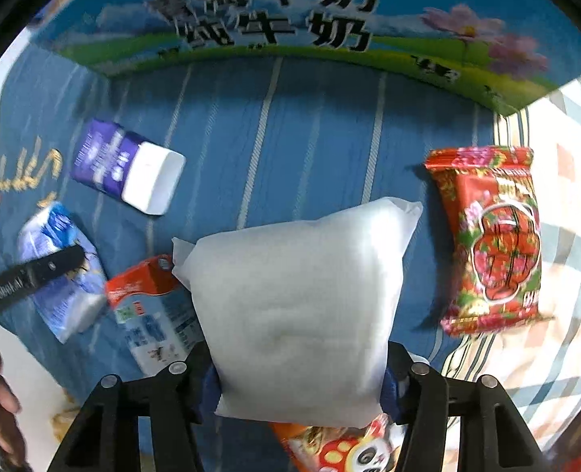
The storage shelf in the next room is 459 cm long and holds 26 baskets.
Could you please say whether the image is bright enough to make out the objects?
Yes, the lighting is bright enough to see the objects clearly.
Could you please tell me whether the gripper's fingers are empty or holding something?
Holding something
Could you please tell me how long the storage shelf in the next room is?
The storage shelf in the next room is 459 cm long.
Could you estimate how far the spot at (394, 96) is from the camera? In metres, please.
The camera is 0.117 metres from the spot at (394, 96).
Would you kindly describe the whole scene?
A black gripper is seen from above, holding a plain white pack over a dark blue striped fabric. Several small colourful packets lie around it, including a shiny red one on the right, and a green and blue box runs along the top. A checked, light-coloured cloth shows at the right side.
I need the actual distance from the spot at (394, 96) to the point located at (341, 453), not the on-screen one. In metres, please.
~0.215 metres
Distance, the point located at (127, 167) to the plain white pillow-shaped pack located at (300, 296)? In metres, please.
~0.134 metres
